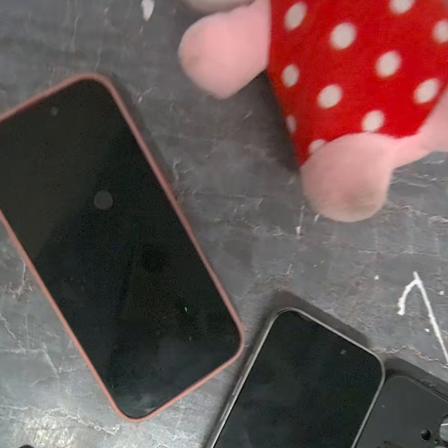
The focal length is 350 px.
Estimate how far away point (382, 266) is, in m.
0.20
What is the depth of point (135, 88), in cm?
17.9
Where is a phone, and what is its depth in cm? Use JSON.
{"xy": [105, 246], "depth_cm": 17.0}
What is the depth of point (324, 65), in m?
0.14
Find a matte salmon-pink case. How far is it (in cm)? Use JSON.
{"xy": [194, 380], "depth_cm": 17.7}
